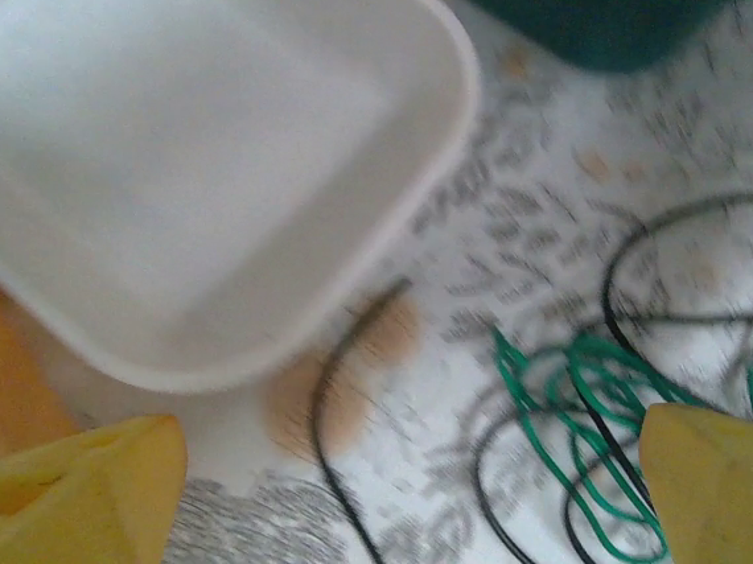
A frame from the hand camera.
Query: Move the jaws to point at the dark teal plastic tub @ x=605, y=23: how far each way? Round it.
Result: Right by 8 cm, then up by 6 cm.
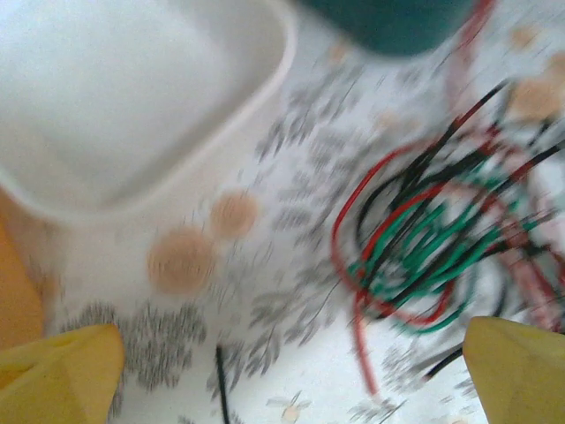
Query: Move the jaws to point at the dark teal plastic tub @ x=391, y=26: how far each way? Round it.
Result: Right by 6 cm, then up by 8 cm.
